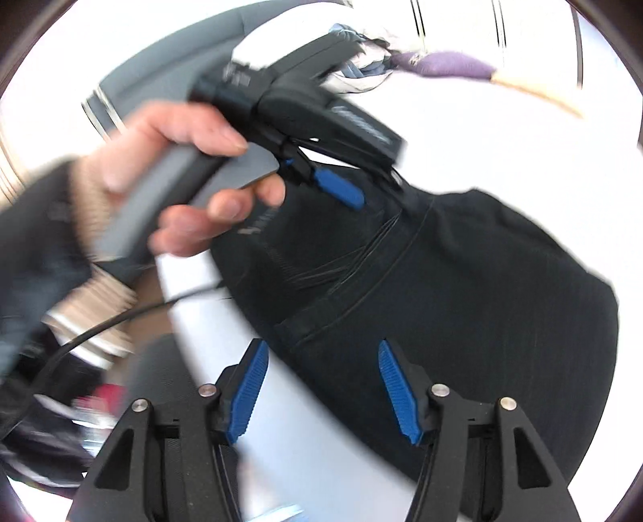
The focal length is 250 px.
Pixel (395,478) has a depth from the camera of 124 millimetres.
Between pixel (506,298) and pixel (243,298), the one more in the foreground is pixel (506,298).
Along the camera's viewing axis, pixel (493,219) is 196 millimetres out.
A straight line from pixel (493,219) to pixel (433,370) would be 158 millimetres long.
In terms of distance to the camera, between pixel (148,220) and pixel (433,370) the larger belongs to pixel (433,370).
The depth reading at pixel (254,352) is 100 millimetres.
